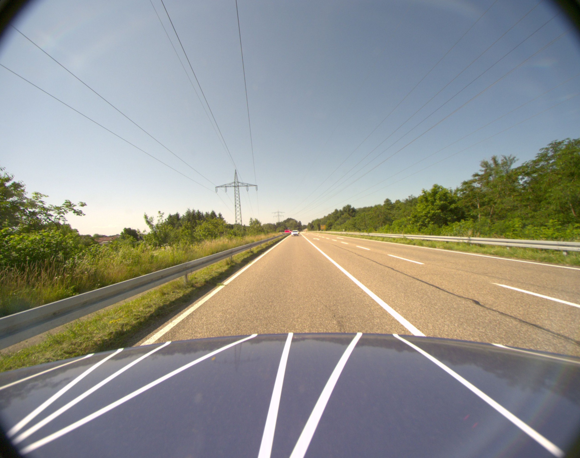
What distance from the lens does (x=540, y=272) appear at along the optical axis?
658cm

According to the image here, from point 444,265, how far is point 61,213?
722 inches

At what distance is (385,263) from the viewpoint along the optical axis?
9125mm

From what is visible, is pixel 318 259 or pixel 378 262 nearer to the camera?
pixel 378 262

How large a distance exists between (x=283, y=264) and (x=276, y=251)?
637 centimetres

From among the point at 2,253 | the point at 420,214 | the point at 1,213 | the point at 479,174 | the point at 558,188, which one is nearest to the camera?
the point at 2,253

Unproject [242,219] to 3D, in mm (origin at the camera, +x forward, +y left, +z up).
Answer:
(74040, 17608, 4082)

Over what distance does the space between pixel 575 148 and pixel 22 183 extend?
34405mm

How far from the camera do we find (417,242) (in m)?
16.0

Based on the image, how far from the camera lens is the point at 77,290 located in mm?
6041

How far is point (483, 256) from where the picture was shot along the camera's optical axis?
9876 millimetres

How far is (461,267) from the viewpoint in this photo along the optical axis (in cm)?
778

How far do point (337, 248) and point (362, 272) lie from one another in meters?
8.70

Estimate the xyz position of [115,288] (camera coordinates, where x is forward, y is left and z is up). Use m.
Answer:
(7.09, 6.11, -2.01)

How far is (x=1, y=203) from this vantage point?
885cm

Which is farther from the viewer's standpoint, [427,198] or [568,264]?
[427,198]

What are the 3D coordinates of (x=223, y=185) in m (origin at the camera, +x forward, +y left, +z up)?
(72.61, 24.17, 16.14)

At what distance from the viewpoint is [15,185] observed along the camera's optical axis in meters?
11.5

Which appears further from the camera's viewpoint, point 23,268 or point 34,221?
point 34,221

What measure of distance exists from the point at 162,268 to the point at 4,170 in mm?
9869

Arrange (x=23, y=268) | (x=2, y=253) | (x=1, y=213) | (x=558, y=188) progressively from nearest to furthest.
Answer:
(x=2, y=253)
(x=23, y=268)
(x=1, y=213)
(x=558, y=188)

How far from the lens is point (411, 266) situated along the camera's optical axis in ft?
26.8

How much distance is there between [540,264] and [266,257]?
11.9m
